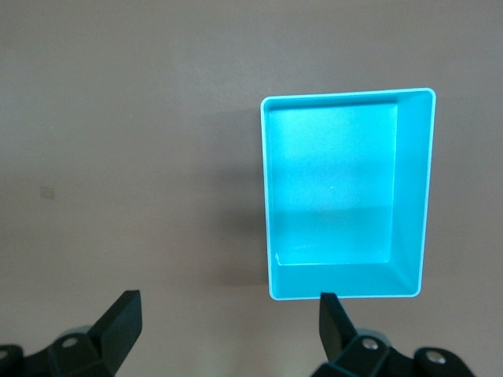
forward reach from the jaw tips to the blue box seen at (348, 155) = 38.6 cm
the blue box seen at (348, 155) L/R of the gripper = Right
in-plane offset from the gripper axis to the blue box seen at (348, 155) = 18.3 cm to the right / 7.7 cm up
